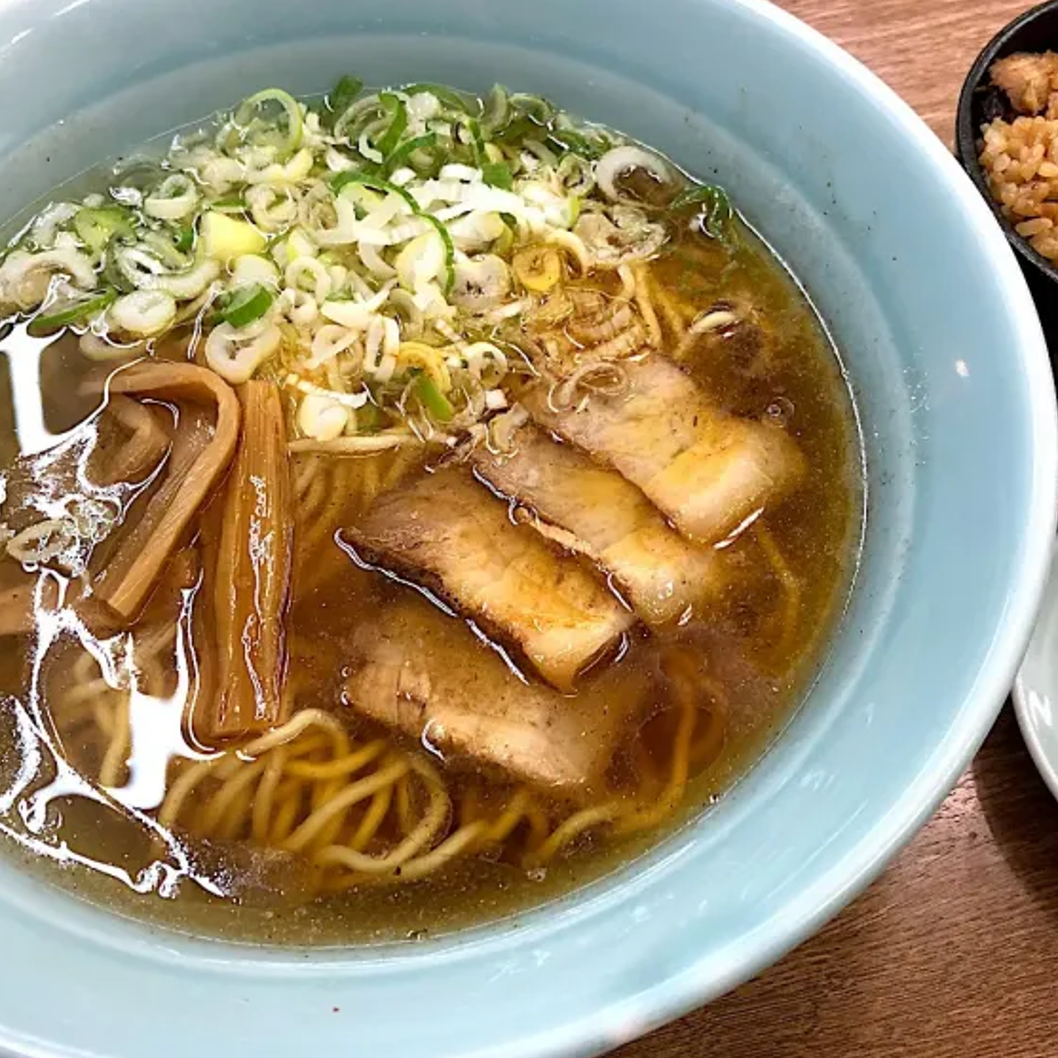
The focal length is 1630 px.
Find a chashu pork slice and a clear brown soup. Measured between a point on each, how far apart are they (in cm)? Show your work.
Chashu pork slice: at (487, 701), depth ≈ 30.3 cm
Clear brown soup: at (346, 777), depth ≈ 29.8 cm
Offset in the image plane ≈ 2.9 cm
Depth offset = 30.3 − 29.8 = 0.5 cm
Total distance = √(offset in the image plane² + depth offset²) = √(2.9² + 0.5²) = 2.9 cm
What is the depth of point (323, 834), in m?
0.290
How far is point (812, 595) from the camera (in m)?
0.310
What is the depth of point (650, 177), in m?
0.351
